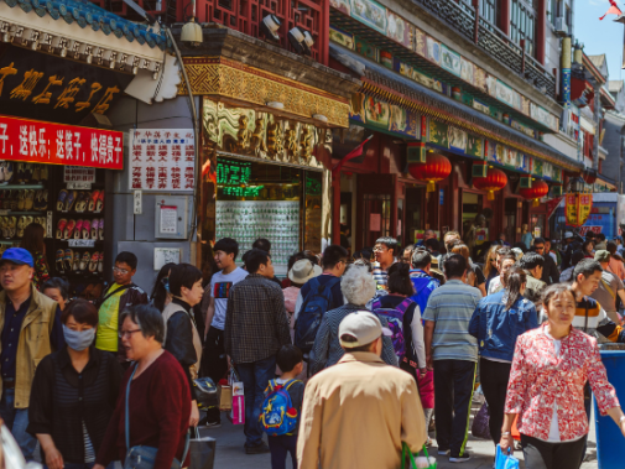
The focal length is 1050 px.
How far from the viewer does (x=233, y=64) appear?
11594 millimetres

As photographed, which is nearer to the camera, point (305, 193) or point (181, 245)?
point (181, 245)

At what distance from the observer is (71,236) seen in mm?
12074

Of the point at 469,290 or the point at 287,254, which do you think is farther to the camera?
the point at 287,254

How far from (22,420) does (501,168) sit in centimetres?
2436

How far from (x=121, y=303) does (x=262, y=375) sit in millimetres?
1619

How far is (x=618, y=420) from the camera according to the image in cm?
610

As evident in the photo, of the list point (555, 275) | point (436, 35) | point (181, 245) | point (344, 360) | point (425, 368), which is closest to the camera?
point (344, 360)

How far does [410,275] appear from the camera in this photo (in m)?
10.1

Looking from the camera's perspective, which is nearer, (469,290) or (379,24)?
(469,290)

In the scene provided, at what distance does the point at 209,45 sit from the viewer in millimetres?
11369

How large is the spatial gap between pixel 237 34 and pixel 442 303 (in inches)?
157

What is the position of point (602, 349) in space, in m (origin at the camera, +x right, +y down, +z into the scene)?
(2.46, 0.98, 8.73)

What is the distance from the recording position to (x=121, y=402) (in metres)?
5.51

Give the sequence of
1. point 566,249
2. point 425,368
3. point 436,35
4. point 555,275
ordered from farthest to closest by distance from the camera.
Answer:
point 566,249, point 436,35, point 555,275, point 425,368

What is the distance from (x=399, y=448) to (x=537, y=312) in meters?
3.92

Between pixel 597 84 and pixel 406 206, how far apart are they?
1207 inches

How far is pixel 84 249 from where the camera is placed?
1208 cm

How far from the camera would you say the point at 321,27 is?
1451 cm

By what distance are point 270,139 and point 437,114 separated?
18.8 feet

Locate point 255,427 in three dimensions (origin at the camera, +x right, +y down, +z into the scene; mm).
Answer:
(-515, 1759, 9580)

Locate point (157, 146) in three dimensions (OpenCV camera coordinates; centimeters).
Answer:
(-167, -95, 1161)

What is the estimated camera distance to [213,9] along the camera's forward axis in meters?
11.8
